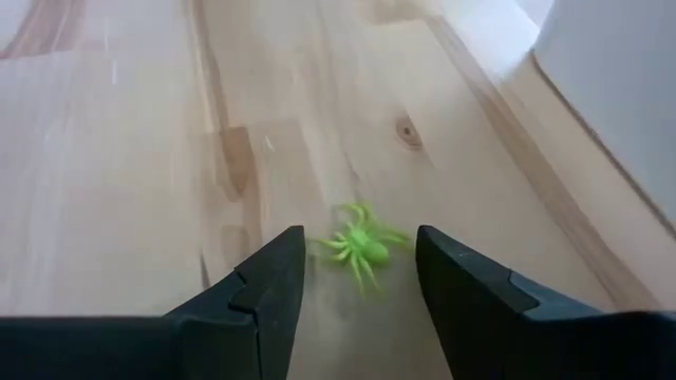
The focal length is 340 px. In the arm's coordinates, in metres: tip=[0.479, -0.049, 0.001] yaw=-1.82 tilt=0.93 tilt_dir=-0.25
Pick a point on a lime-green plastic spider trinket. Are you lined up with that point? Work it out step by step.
Lime-green plastic spider trinket: at (359, 245)
Spot straight below the gripper: (368, 250)
Gap right in the image ~ -0.002 m
Gap up in the image ~ 0.001 m
Image right, in the arm's axes = (cos(yaw), sin(yaw)) = (cos(-1.82), sin(-1.82)) = (-0.247, -0.969)
Image up, in the arm's axes = (-sin(yaw), cos(yaw)) = (0.969, -0.247)
Move = gap right * image right + gap up * image up = -0.002 * (-0.247, -0.969) + 0.001 * (0.969, -0.247) = (0.001, 0.002) m
New position = tip + move = (0.479, -0.049) + (0.001, 0.002) = (0.480, -0.047) m
Length of the move = sqrt(0.001**2 + 0.002**2) = 0.002 m
Lined up (within 0.02 m)? 0.002 < 0.02, so yes
